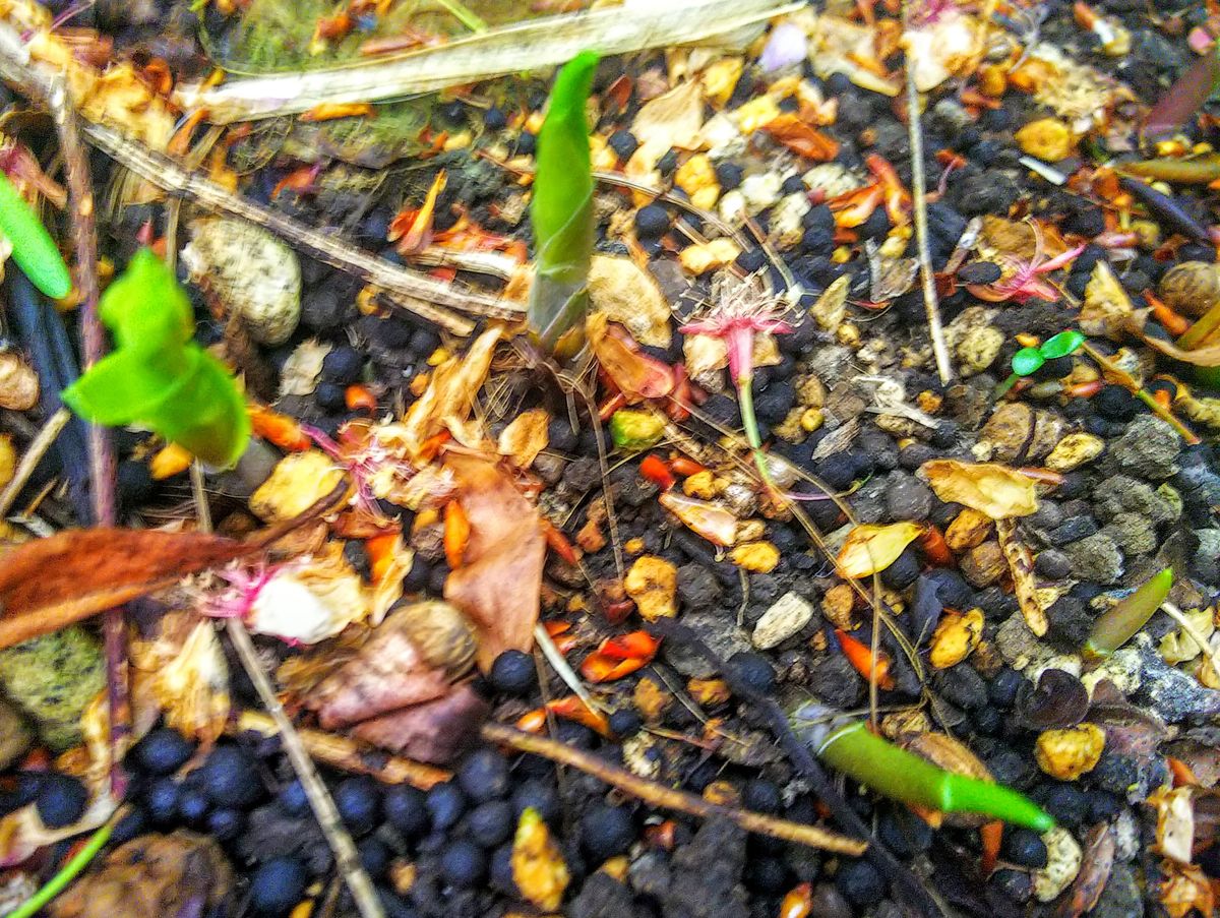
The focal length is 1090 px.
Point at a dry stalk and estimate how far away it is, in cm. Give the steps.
Location: (312, 241)
Opposite edges: (85, 134), (517, 317)
Size in the image = sqrt((517 - 85)^2 + (317 - 134)^2) = 469 px
Actual size: about 9.1 cm
Distance from the camera = focal length * actual size / size in the image = 1090 * 9.1 / 469 = 21.1 cm
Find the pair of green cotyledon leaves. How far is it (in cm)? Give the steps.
Location: (1045, 352)
Opposite edges: (1013, 368), (1082, 334)
Size in the image = sqrt((1082 - 1013)^2 + (368 - 334)^2) = 77 px
Actual size: about 1.5 cm
Distance from the camera = focal length * actual size / size in the image = 1090 * 1.5 / 77 = 21.2 cm
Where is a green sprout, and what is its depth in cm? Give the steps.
Location: (562, 212)
Opposite edges: (555, 352), (572, 59)
Size in the image = sqrt((572 - 555)^2 + (352 - 59)^2) = 293 px
Actual size: about 4.8 cm
Distance from the camera = focal length * actual size / size in the image = 1090 * 4.8 / 293 = 17.9 cm
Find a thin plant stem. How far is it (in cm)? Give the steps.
Location: (671, 796)
Opposite edges: (481, 730), (858, 855)
Size in the image = sqrt((858 - 481)^2 + (855 - 730)^2) = 397 px
Actual size: about 6.3 cm
Distance from the camera = focal length * actual size / size in the image = 1090 * 6.3 / 397 = 17.3 cm
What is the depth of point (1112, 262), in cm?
23.9
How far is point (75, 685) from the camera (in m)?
0.179
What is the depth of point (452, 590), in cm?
19.3
